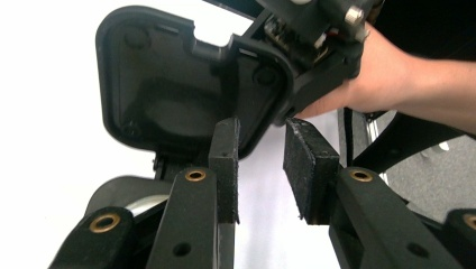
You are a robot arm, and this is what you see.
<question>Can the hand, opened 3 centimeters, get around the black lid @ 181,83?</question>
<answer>no</answer>
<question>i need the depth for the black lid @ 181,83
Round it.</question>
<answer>10 centimeters</answer>
